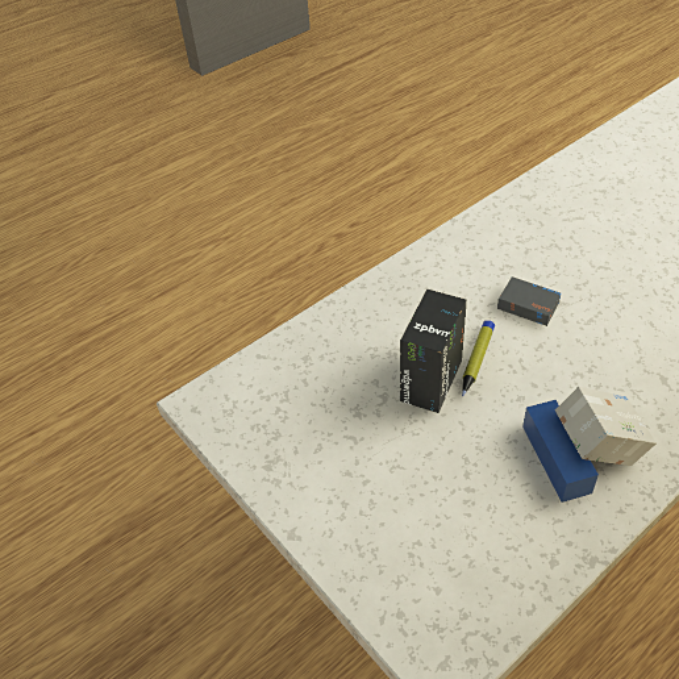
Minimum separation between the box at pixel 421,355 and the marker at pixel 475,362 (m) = 0.01
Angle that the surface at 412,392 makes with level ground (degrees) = 90
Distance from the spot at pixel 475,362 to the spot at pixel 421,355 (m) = 0.13
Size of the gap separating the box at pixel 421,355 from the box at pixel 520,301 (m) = 0.11
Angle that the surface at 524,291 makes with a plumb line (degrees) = 90
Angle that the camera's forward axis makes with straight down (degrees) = 42
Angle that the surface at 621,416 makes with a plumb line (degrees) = 56
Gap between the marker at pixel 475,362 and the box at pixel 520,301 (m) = 0.04
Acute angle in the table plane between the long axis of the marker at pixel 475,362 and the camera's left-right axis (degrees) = 68
